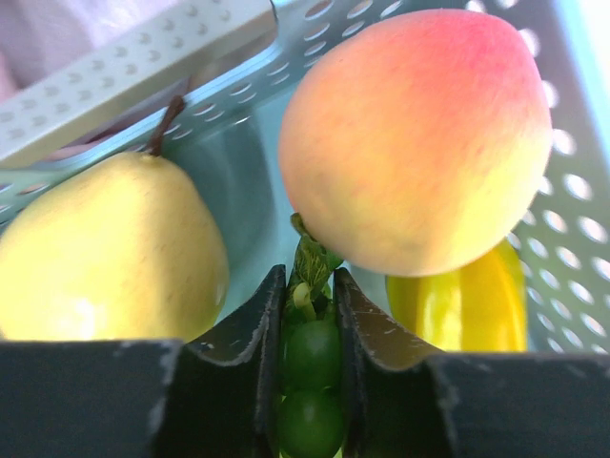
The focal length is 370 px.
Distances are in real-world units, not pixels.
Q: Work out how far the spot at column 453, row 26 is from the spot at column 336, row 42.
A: 4.4 cm.
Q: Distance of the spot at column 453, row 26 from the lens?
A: 9.3 cm.
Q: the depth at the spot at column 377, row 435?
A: 5.2 cm.
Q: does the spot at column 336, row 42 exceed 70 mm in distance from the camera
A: Yes.
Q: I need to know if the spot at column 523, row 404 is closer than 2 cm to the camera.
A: No.
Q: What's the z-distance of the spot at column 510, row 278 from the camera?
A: 13.4 cm.
